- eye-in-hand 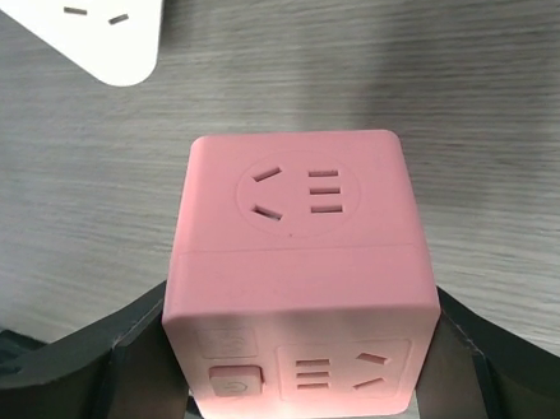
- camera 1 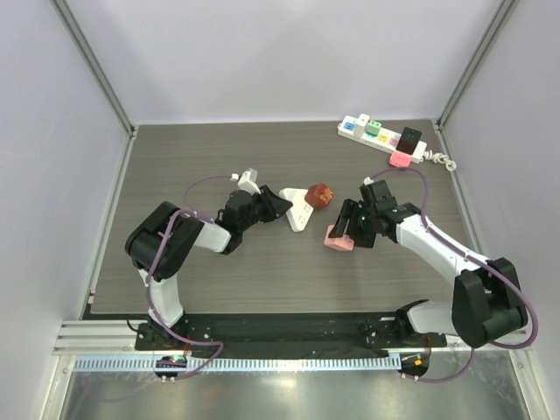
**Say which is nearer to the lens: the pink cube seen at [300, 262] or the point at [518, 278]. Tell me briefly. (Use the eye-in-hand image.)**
I'd say the pink cube seen at [300, 262].

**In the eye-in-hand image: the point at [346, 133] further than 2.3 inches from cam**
Yes

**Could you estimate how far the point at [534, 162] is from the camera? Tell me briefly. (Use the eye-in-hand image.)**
The camera is 6.3 inches from the point at [534, 162].

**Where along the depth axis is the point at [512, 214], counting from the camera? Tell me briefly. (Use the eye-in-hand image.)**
6.8 inches or so.

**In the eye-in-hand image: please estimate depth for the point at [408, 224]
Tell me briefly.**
Close to 4.4 inches.

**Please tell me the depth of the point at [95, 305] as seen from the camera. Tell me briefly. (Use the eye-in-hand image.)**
Approximately 14.4 inches.

